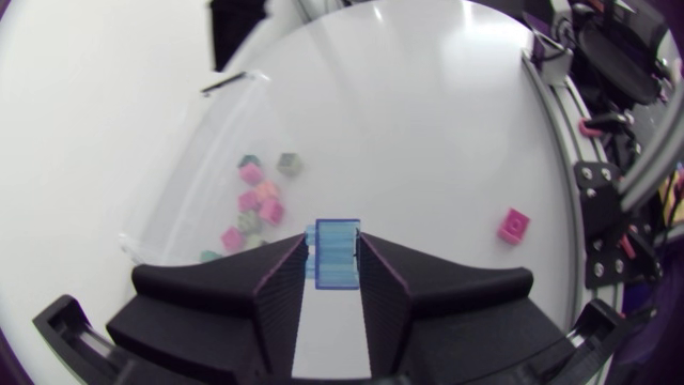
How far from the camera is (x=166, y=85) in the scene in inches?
22.64

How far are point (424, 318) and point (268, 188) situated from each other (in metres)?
0.315

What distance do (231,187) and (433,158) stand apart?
268 mm

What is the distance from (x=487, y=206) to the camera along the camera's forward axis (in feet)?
0.840

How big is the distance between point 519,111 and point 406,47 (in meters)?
0.308

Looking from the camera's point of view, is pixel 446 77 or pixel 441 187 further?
pixel 446 77

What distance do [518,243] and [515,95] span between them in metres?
0.260

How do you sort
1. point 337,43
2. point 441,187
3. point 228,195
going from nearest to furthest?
point 228,195
point 441,187
point 337,43

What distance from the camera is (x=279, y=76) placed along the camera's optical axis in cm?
64.5

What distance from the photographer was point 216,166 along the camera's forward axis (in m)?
0.224

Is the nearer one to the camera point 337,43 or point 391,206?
point 391,206

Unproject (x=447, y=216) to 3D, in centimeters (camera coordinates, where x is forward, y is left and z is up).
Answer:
(27.4, -14.3, -5.2)

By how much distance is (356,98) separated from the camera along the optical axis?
45.6 cm

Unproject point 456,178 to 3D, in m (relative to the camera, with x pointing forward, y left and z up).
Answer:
(0.294, -0.167, -0.005)

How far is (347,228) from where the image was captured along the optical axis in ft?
0.345

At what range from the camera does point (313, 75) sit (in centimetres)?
57.2

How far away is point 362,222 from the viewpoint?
0.315 metres
